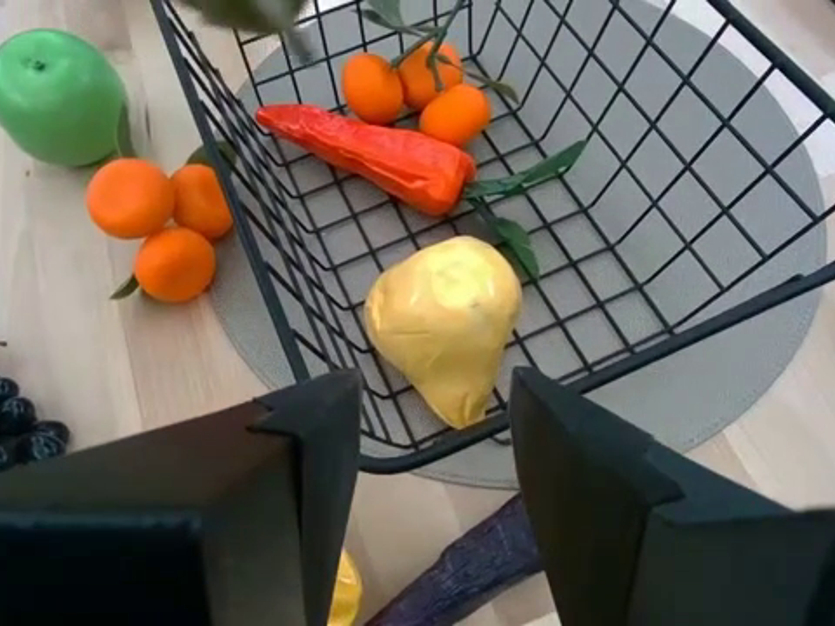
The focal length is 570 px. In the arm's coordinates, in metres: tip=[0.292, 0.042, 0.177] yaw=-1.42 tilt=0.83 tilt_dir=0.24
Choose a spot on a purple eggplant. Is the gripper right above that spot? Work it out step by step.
Purple eggplant: pixel (474, 560)
Spot straight below the gripper: (424, 465)
Gap right in the image ~ 0.018 m
Gap up in the image ~ -0.020 m
Image right, in the arm's axes = (cos(yaw), sin(yaw)) = (cos(-1.42), sin(-1.42)) = (0.150, -0.989)
Image up, in the arm's axes = (-sin(yaw), cos(yaw)) = (0.989, 0.150)
Move = gap right * image right + gap up * image up = 0.018 * (0.150, -0.989) + (-0.020) * (0.989, 0.150) = (-0.017, -0.021) m
New position = tip + move = (0.292, 0.042) + (-0.017, -0.021) = (0.275, 0.021) m
Length of the move = sqrt((-0.017)**2 + (-0.021)**2) = 0.027 m
Lined up (within 0.02 m)? 0.027 >= 0.02, so no
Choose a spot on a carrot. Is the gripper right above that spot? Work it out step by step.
Carrot: pixel (367, 148)
Spot straight below the gripper: (424, 465)
Gap right in the image ~ -0.025 m
Gap up in the image ~ 0.200 m
Image right, in the arm's axes = (cos(yaw), sin(yaw)) = (cos(-1.42), sin(-1.42)) = (0.150, -0.989)
Image up, in the arm's axes = (-sin(yaw), cos(yaw)) = (0.989, 0.150)
Move = gap right * image right + gap up * image up = -0.025 * (0.150, -0.989) + 0.200 * (0.989, 0.150) = (0.194, 0.055) m
New position = tip + move = (0.292, 0.042) + (0.194, 0.055) = (0.486, 0.097) m
Length of the move = sqrt(0.194**2 + 0.055**2) = 0.202 m
Lined up (within 0.02 m)? 0.202 >= 0.02, so no
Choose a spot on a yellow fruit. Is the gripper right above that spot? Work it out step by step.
Yellow fruit: pixel (447, 327)
Spot straight below the gripper: (424, 465)
Gap right in the image ~ 0.012 m
Gap up in the image ~ 0.069 m
Image right, in the arm's axes = (cos(yaw), sin(yaw)) = (cos(-1.42), sin(-1.42)) = (0.150, -0.989)
Image up, in the arm's axes = (-sin(yaw), cos(yaw)) = (0.989, 0.150)
Move = gap right * image right + gap up * image up = 0.012 * (0.150, -0.989) + 0.069 * (0.989, 0.150) = (0.070, -0.002) m
New position = tip + move = (0.292, 0.042) + (0.070, -0.002) = (0.362, 0.040) m
Length of the move = sqrt(0.070**2 + (-0.002)**2) = 0.070 m
Lined up (within 0.02 m)? 0.070 >= 0.02, so no
